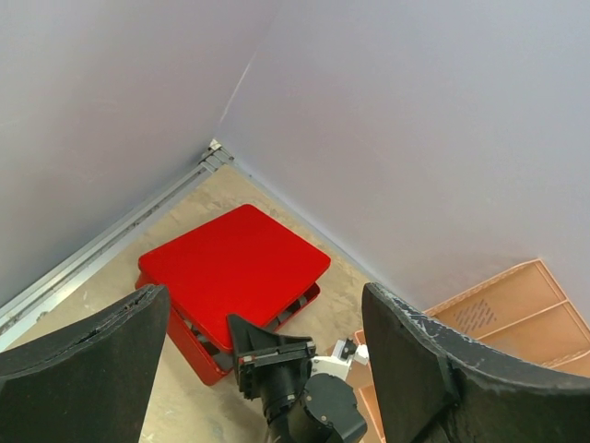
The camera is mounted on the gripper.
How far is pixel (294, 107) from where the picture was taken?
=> 0.757 m
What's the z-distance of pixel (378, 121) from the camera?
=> 0.702 m
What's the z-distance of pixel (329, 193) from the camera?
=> 0.836 m
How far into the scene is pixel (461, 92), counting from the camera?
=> 0.619 m
